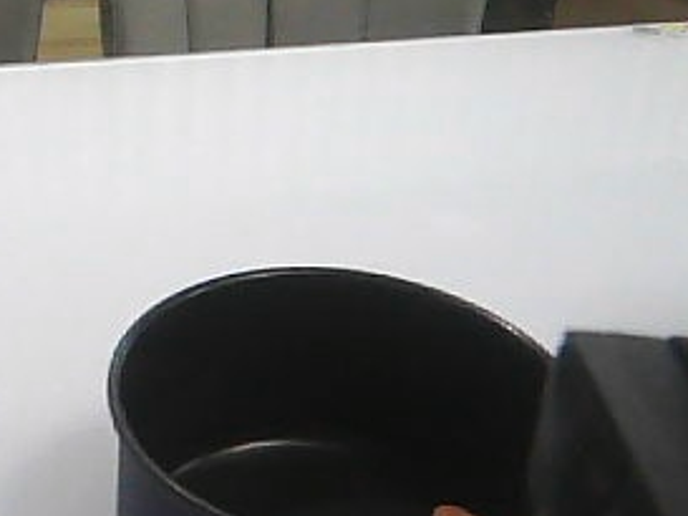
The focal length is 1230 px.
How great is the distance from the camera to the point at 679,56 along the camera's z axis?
1102 mm

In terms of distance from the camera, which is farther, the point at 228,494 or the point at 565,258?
the point at 565,258

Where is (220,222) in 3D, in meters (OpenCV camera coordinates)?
(-0.074, -0.021, 0.740)

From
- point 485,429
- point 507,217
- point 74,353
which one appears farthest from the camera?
point 507,217

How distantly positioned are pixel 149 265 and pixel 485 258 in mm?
195

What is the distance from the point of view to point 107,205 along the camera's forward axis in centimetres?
74.3

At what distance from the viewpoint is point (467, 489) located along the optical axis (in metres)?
0.518

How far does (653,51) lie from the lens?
111.0 centimetres

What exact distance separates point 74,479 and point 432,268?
10.73 inches

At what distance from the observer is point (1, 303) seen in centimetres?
63.2

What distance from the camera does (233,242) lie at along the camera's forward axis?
72.0cm

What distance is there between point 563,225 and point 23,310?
0.340 m

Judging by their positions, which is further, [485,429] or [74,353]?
[74,353]

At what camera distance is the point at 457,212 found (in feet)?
2.575

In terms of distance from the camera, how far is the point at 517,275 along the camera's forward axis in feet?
2.370

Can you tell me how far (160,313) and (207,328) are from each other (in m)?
0.031

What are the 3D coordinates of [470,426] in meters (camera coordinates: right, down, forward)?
(0.049, 0.066, 0.511)

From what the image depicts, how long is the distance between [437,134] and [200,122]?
17.0 centimetres

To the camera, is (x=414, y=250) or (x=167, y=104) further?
(x=167, y=104)

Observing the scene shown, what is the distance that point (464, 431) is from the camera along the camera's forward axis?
514mm

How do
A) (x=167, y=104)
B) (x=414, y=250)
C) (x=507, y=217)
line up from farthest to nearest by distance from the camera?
(x=167, y=104) > (x=507, y=217) > (x=414, y=250)

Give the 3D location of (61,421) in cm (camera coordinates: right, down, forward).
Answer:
(-12.5, 7.3, 55.1)

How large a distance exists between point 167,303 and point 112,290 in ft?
0.595
